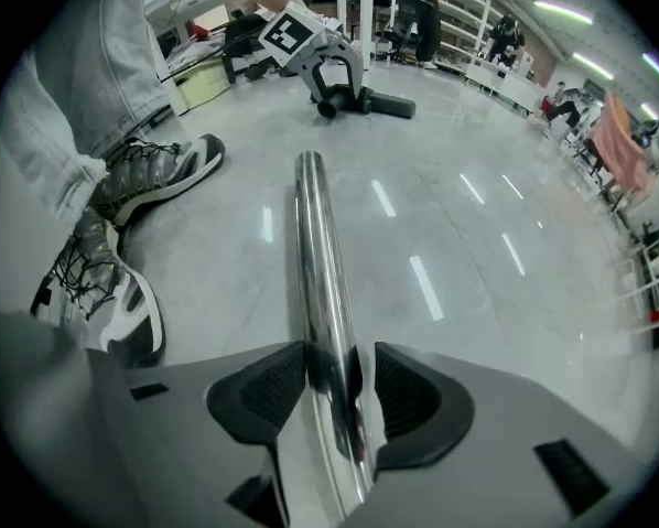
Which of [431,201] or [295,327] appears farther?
[431,201]

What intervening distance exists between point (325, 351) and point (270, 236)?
116mm

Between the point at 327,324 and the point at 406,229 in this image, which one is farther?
the point at 406,229

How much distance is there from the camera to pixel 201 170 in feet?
0.655

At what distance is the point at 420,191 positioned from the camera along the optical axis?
0.563 feet

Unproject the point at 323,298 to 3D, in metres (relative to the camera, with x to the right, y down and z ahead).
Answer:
(-0.004, 0.023, 0.109)

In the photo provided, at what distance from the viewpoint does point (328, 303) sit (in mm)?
108

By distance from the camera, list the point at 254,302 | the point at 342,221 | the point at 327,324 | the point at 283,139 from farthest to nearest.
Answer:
the point at 283,139, the point at 342,221, the point at 254,302, the point at 327,324

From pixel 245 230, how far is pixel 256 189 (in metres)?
0.065

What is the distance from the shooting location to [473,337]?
10.5 cm

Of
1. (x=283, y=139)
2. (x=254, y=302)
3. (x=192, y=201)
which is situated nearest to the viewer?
(x=254, y=302)

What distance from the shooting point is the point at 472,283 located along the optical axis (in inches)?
4.87

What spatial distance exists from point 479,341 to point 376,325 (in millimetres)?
96

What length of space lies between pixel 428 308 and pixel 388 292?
36mm

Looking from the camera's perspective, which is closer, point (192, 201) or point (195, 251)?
point (195, 251)

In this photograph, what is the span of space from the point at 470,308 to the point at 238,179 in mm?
310

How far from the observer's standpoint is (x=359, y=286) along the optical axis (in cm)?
13.2

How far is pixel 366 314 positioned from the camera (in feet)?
0.403

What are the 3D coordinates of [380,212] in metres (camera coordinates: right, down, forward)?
(0.052, -0.054, 0.161)

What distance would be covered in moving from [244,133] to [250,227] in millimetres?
273

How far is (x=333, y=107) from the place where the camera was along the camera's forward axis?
233mm

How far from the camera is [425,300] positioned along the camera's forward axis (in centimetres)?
12.3

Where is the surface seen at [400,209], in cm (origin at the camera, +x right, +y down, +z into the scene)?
(7.5, -5.7, 16.1)
